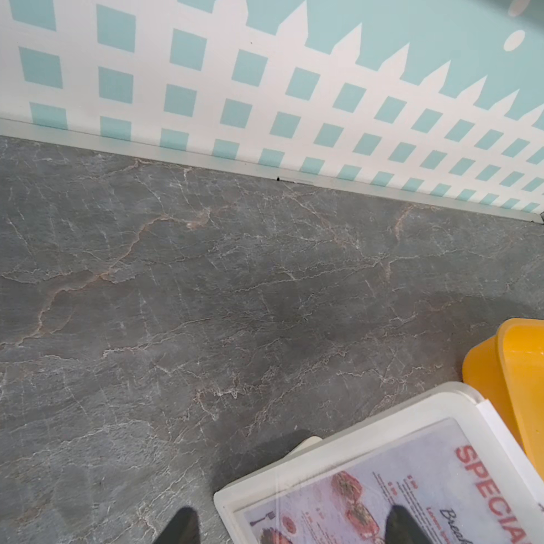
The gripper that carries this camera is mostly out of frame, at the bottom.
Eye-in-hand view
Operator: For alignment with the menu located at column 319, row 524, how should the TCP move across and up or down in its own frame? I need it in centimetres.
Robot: right: 1.8, down: 10.7
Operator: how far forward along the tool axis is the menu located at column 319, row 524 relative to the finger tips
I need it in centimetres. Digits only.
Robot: 7.7
